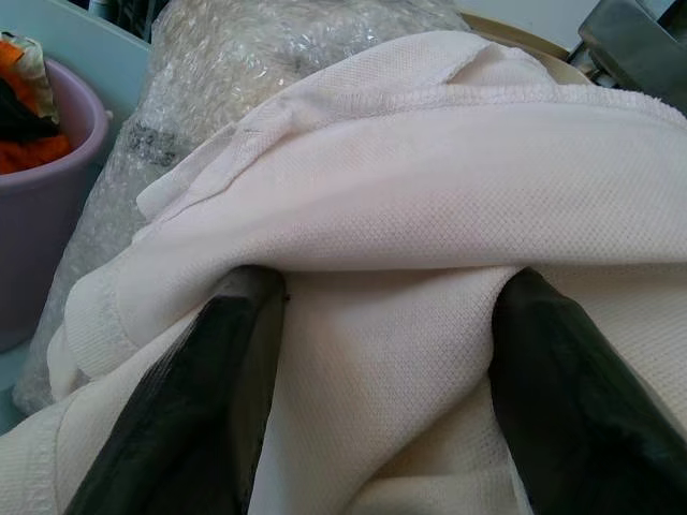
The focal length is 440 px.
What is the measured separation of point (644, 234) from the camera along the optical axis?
78 millimetres

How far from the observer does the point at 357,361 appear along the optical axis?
0.09 meters

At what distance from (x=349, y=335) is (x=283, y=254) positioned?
21 mm

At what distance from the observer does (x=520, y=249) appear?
7.8cm

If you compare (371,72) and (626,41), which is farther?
(626,41)

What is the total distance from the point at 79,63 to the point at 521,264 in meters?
0.69

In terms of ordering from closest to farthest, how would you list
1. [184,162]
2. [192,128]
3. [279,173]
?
1. [279,173]
2. [184,162]
3. [192,128]

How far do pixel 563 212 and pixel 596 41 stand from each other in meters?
0.49

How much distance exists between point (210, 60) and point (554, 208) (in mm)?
192

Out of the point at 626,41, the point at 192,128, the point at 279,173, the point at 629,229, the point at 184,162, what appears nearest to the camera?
the point at 629,229

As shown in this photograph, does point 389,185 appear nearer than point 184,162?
Yes

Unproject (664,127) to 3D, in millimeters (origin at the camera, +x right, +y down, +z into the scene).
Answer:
(70, -27, 96)

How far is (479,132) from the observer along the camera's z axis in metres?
0.10

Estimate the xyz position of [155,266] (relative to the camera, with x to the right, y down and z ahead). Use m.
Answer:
(-0.047, 0.004, 0.108)

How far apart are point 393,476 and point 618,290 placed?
2.23 inches

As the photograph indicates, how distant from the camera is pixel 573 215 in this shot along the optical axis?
7.9 cm

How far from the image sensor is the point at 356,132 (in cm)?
11.0

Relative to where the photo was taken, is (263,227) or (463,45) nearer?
(263,227)

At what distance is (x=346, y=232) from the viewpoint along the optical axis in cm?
8.3

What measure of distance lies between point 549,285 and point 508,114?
45 mm

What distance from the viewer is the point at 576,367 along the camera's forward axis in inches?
2.50

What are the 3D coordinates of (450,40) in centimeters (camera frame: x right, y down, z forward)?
(3.1, -6.2, 12.7)

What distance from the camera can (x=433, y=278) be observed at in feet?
0.28
